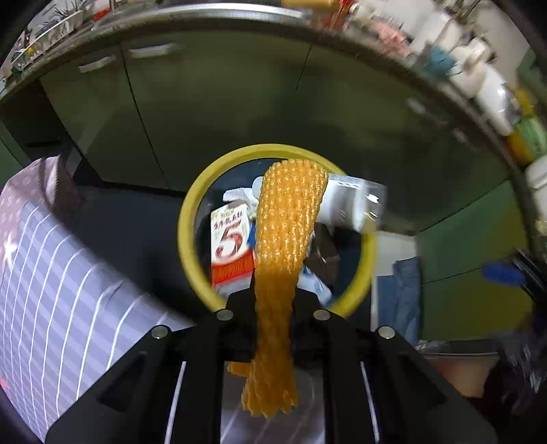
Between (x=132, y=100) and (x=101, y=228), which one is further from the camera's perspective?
(x=101, y=228)

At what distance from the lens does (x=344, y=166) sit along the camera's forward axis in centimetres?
60.7

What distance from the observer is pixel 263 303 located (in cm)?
8.6

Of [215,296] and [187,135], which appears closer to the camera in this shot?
[215,296]

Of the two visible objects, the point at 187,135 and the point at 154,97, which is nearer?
the point at 154,97

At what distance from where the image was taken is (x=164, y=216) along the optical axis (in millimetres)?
875

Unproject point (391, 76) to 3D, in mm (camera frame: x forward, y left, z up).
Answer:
(298, -244, 299)

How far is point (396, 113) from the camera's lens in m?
0.384

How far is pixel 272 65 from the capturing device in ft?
1.083

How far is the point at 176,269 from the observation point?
2.637 feet

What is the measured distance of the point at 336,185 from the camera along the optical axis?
0.716ft

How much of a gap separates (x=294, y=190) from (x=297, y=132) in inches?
17.67

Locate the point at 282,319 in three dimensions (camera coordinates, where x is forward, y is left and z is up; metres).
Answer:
(0.085, -0.005, -0.042)

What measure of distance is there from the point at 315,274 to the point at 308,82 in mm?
373

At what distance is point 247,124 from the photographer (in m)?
0.492

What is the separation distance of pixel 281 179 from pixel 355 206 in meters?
0.124

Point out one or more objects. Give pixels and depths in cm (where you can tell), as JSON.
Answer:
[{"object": "orange foam net sleeve", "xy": [283, 246]}, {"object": "yellow-rimmed trash bin", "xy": [186, 218], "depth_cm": 20.8}]

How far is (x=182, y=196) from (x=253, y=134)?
1.783ft
